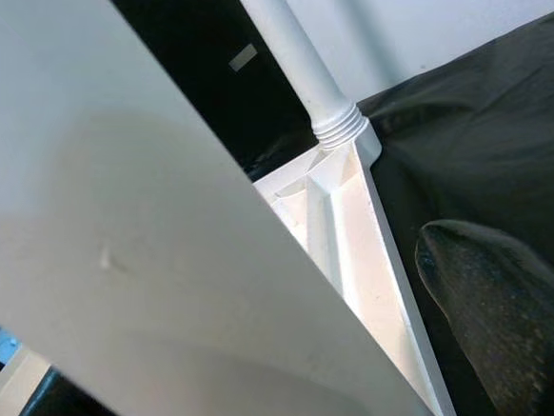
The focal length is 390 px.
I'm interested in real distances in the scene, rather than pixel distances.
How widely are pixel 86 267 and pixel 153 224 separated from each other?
1.3 cm

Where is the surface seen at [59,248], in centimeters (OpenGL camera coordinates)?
(-3.4, -0.6, -6.0)

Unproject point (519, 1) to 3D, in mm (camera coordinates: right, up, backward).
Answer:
(243, 207, -387)

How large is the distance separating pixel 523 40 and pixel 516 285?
17.70 inches

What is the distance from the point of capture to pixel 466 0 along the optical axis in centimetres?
40.9

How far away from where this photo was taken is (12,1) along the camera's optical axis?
57 mm

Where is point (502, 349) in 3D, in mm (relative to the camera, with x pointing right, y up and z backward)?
(39, -25, -66)

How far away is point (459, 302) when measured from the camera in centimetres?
7.8

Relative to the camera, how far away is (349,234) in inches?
13.17

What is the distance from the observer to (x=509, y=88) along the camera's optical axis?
1.323 feet

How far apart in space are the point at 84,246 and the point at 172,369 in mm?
24

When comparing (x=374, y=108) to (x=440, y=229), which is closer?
(x=440, y=229)

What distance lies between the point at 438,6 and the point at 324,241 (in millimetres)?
302

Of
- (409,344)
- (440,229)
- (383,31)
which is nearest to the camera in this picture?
(440,229)

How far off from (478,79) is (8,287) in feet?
1.598

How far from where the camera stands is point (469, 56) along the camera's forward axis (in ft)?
1.478

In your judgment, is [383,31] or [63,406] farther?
[383,31]

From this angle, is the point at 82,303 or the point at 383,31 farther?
the point at 383,31

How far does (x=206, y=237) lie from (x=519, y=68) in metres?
0.463

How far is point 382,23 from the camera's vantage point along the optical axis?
1.543 ft

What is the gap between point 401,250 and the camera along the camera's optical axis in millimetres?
294

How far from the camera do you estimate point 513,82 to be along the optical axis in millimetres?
403

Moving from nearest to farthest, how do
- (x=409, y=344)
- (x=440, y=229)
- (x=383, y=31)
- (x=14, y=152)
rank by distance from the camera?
(x=14, y=152) → (x=440, y=229) → (x=409, y=344) → (x=383, y=31)
